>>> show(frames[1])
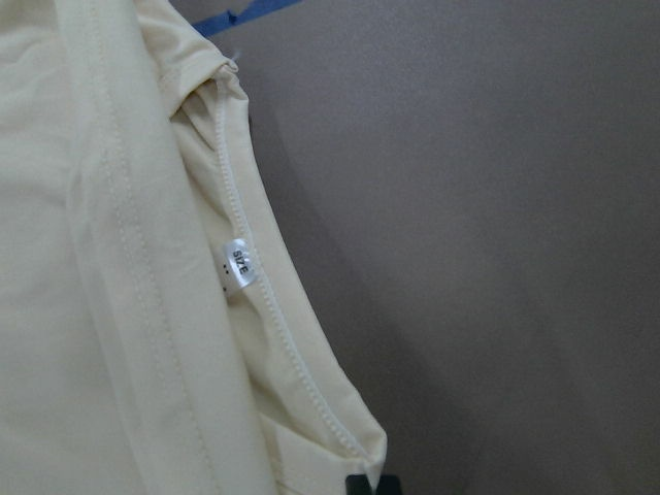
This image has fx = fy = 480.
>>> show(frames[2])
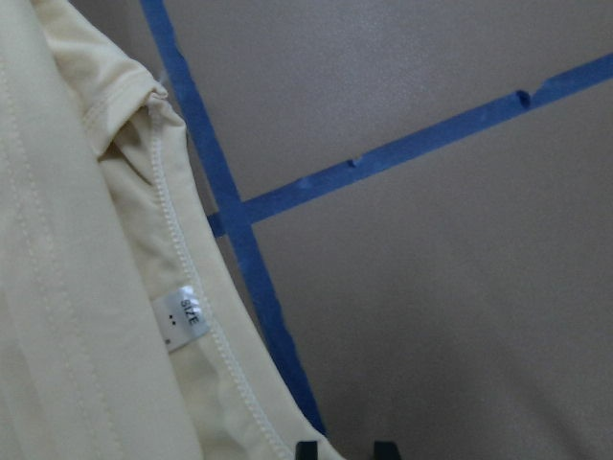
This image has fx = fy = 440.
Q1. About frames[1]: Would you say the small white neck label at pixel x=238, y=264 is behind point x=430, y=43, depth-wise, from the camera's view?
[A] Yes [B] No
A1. [B] No

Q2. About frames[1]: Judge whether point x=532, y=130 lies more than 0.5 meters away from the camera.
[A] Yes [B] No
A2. [B] No

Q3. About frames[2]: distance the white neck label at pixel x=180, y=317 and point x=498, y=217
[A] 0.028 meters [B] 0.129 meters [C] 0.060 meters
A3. [B] 0.129 meters

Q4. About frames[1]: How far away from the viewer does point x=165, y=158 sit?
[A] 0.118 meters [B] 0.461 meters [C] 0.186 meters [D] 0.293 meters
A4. [C] 0.186 meters

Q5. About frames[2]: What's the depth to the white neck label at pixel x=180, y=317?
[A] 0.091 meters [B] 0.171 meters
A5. [B] 0.171 meters

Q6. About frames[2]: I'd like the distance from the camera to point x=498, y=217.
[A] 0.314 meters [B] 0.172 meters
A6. [B] 0.172 meters

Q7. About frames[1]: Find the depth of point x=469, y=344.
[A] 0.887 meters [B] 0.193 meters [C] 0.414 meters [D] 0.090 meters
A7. [B] 0.193 meters

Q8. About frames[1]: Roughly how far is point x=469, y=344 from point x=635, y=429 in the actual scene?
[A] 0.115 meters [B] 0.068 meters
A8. [B] 0.068 meters

